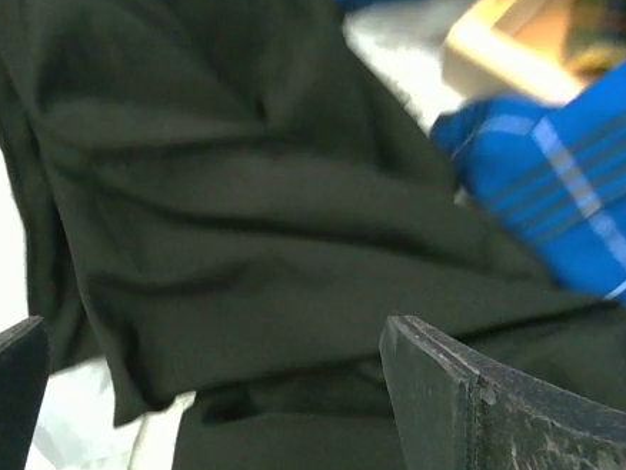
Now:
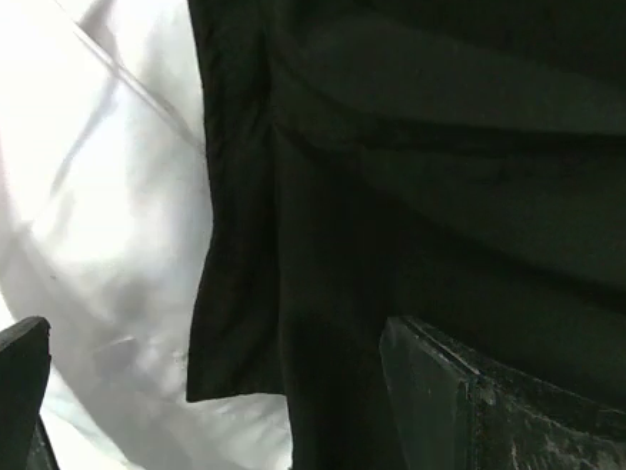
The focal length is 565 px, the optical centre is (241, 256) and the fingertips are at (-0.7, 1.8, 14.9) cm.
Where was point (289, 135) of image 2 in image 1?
[54, 167]
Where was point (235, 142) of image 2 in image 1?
[26, 179]
